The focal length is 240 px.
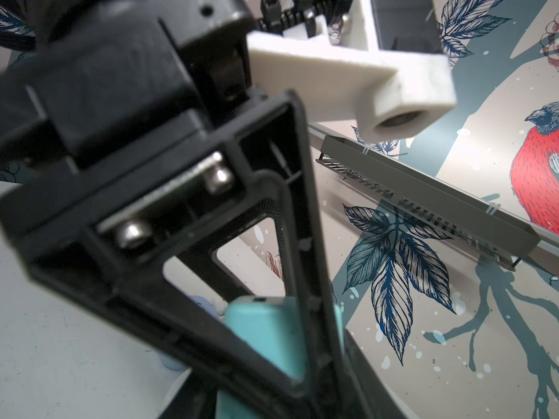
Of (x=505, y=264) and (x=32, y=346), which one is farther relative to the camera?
(x=505, y=264)

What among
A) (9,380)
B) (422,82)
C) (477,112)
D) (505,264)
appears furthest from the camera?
(477,112)

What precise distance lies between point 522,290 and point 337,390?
619mm

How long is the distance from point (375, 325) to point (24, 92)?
67.9cm

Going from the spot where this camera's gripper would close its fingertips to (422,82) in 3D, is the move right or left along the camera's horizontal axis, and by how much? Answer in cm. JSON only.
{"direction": "right", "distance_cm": 5.3}

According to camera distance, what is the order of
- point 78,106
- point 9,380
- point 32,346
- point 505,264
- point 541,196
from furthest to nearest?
1. point 541,196
2. point 505,264
3. point 32,346
4. point 9,380
5. point 78,106

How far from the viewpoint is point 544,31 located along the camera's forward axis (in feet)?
1.579

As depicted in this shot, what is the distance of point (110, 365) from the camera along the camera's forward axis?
0.286m

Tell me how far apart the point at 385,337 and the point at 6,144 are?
68.3 cm

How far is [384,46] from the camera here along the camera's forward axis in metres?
0.085

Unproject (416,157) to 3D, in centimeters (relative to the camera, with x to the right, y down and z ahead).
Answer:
(34.2, -12.2, 58.2)

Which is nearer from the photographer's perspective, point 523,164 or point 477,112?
point 523,164

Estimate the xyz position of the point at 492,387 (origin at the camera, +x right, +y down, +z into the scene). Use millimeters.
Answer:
(424, 332, 465)

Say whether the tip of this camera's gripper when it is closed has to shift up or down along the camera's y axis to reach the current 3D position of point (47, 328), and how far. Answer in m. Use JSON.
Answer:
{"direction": "down", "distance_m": 0.084}

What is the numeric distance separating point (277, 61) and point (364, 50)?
1.36 inches

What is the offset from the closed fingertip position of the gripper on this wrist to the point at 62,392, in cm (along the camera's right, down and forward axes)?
(-22.0, 12.5, 14.8)

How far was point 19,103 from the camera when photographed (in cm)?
4.4

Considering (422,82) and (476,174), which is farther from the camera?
(476,174)

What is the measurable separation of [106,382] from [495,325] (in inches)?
26.23

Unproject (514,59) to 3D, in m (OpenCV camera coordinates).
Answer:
(0.516, -0.309, 0.503)

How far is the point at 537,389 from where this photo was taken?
433mm

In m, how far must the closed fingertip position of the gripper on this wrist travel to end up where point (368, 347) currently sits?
0.605

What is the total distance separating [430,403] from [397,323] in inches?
6.07

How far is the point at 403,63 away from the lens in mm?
85

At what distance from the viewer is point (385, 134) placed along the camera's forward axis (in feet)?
0.358

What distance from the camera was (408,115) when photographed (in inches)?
3.85

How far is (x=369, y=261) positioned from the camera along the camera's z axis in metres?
0.614
